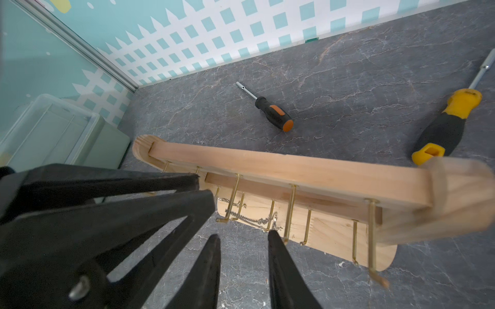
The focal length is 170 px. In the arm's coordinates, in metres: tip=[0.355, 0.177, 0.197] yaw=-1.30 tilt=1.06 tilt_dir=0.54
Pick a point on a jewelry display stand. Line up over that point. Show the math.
Jewelry display stand: at (294, 165)
Going straight down, the gripper lands at: (301, 256)
Offset right in the picture ≈ 0.032 m, after correcting for the viewing angle (in raw pixels, the point is left of the landing spot)
Offset up in the picture ≈ 0.042 m
Picture right, in the arm's axes = (cos(yaw), sin(yaw)) = (cos(-1.30), sin(-1.30)) = (0.267, -0.964)
Picture up, in the arm's axes = (-sin(yaw), cos(yaw)) = (0.964, 0.267)
Move = offset right * picture right + offset up * picture up = 0.032 * (0.267, -0.964) + 0.042 * (0.964, 0.267) = (0.049, -0.020) m
Goal = tip + move = (0.355, 0.177) + (0.049, -0.020) = (0.404, 0.157) m
Length of the move = sqrt(0.049^2 + (-0.020)^2) = 0.053 m
Lined up already (within 0.02 m)? 0.053 >= 0.02, so no
